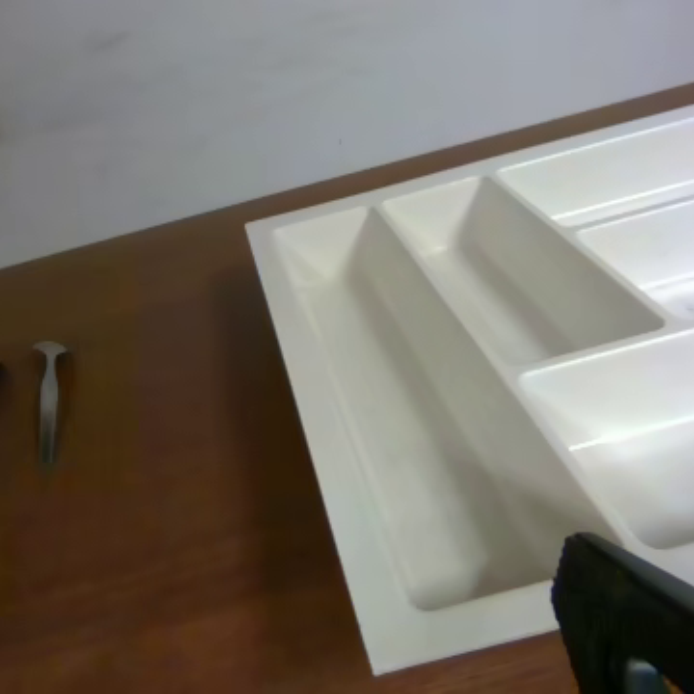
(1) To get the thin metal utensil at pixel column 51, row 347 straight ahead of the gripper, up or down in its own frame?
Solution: Down.
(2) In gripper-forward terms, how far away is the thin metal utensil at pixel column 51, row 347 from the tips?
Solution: 354 millimetres.
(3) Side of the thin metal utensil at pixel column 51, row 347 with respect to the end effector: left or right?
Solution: Left.
